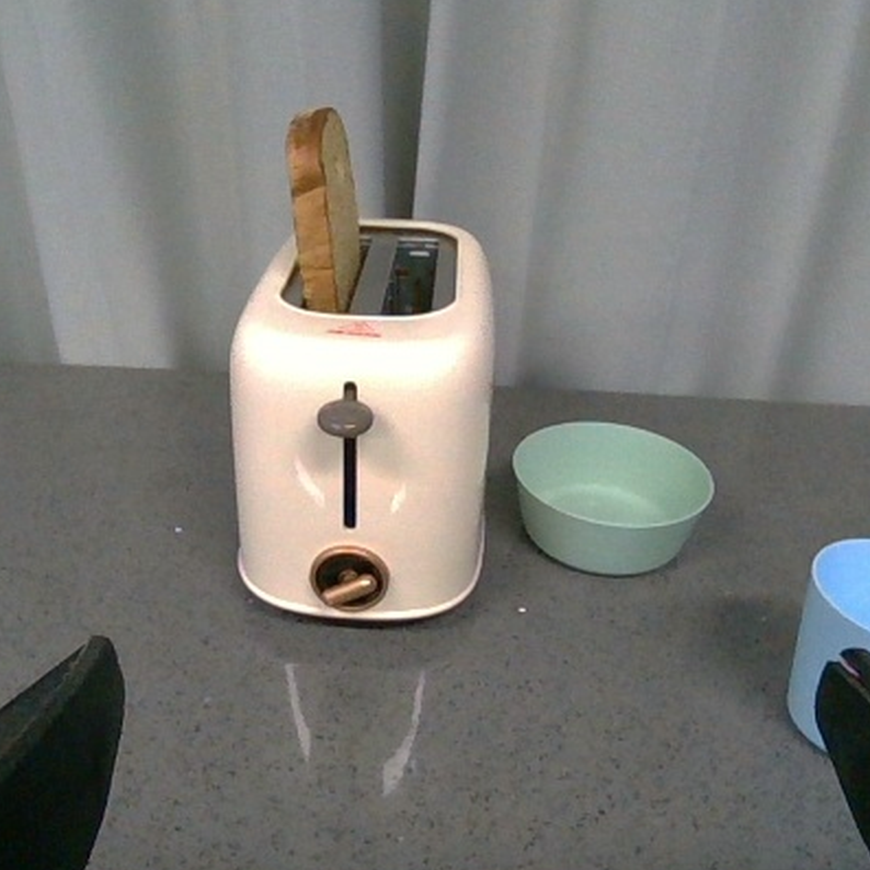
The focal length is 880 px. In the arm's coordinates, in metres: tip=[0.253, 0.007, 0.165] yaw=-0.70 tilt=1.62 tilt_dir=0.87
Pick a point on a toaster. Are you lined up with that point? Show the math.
Toaster: at (360, 443)
Spot straight below the gripper: below the picture
Gap right in the picture ≈ -0.014 m
Gap up in the picture ≈ 0.279 m
Picture right, in the arm's axes = (cos(yaw), sin(yaw)) = (cos(-0.70), sin(-0.70)) = (0.765, -0.644)
Picture up, in the arm's axes = (-sin(yaw), cos(yaw)) = (0.644, 0.765)
Move = gap right × picture right + gap up × picture up = -0.014 × (0.765, -0.644) + 0.279 × (0.644, 0.765) = (0.169, 0.222) m
Target = tip + move = (0.253, 0.007) + (0.169, 0.222) = (0.422, 0.229) m
Distance to move = √(0.169² + 0.222²) = 0.279 m
Lined up (within 0.02 m)? 0.279 ≥ 0.02, so no
